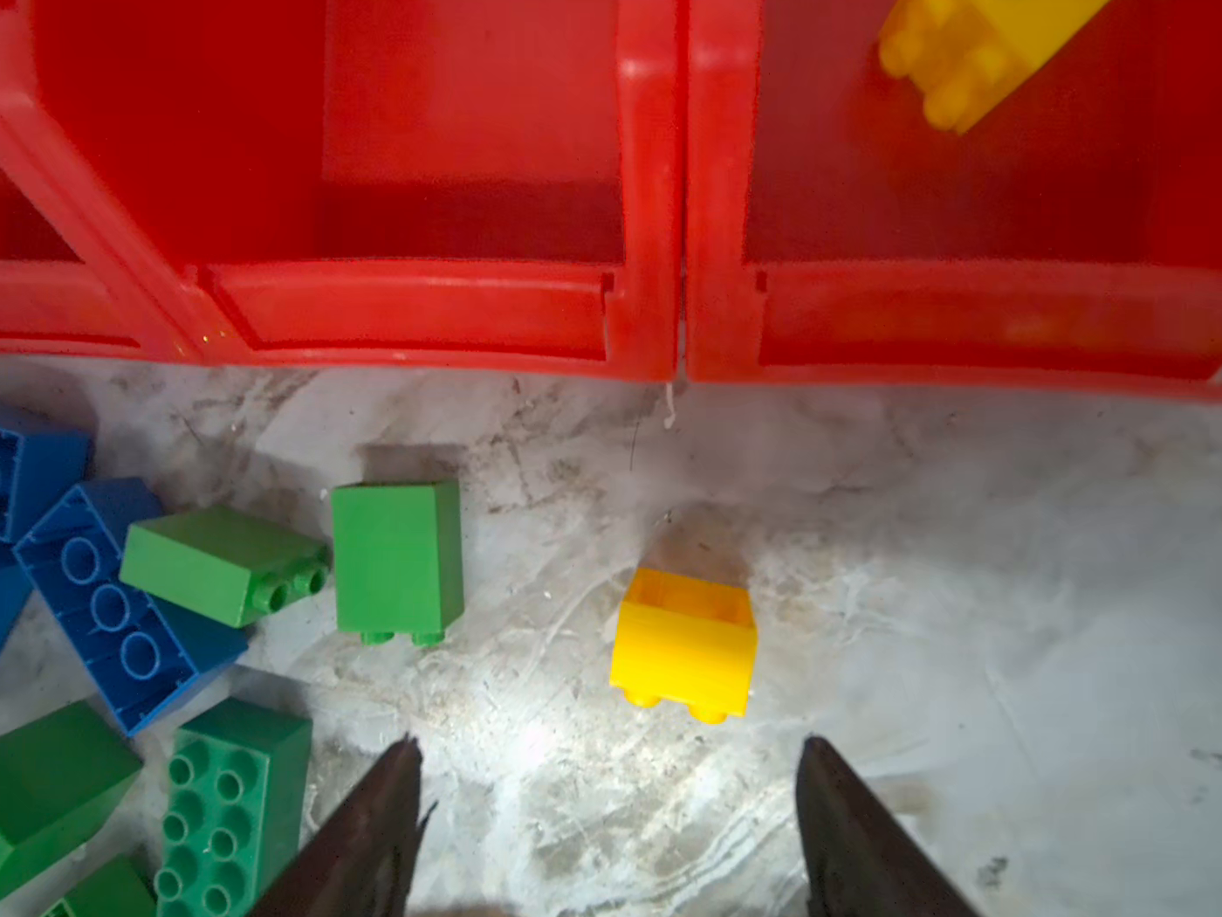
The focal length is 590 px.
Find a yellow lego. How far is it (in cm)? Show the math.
Pixel: (683, 655)
Opposite edges: (617, 633), (754, 662)
Apparent size = √((754 − 617)² + (662 − 633)²) = 140 px
Real size ≈ 3.1 cm
Distance = focal length × real size ÷ apparent size = 590 × 3.1 ÷ 140 = 13.1 cm
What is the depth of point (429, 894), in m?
0.181
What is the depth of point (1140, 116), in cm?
13.9
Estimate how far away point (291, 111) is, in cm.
15.9
